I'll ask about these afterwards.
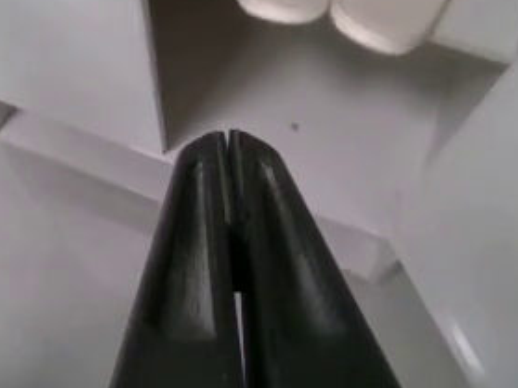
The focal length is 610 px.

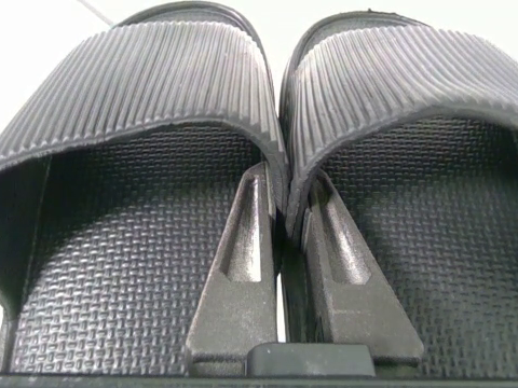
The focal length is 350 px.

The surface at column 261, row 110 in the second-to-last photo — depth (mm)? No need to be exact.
716mm
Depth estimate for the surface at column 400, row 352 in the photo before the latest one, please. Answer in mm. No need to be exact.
743mm
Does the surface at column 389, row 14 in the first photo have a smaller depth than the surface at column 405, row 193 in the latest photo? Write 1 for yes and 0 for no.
0
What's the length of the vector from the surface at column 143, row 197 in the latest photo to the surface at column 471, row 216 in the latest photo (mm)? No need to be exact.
132mm
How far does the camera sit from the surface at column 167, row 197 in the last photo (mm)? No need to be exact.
148mm
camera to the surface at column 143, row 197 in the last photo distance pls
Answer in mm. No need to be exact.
144mm
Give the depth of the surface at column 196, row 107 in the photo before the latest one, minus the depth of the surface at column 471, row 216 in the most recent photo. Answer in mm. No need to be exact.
578mm
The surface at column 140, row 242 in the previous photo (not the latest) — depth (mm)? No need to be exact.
760mm
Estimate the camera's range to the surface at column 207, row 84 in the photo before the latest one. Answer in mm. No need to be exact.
727mm
